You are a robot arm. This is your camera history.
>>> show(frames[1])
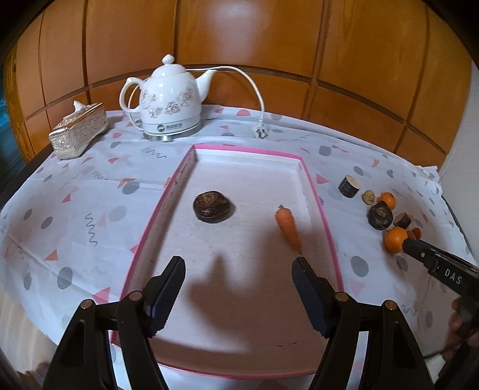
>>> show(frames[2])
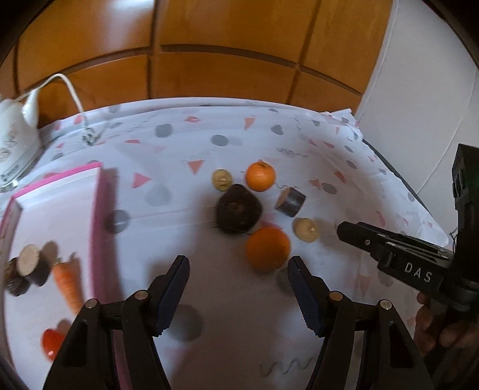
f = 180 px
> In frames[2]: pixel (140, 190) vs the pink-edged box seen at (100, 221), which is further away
pixel (140, 190)
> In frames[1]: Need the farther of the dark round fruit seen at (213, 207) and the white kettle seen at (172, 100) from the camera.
the white kettle
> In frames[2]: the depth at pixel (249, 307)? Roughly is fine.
14 centimeters
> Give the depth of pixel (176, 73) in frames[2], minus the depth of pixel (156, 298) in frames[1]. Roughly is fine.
25 centimeters
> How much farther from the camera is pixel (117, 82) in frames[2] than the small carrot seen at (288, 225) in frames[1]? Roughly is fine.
6 centimeters
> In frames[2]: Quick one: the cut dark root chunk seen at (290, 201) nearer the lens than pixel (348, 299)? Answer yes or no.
no
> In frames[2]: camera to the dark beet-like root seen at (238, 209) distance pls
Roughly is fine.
18 centimeters
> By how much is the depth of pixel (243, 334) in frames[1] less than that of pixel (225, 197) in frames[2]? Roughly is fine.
6 centimeters
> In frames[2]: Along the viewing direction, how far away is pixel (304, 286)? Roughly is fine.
9 centimeters
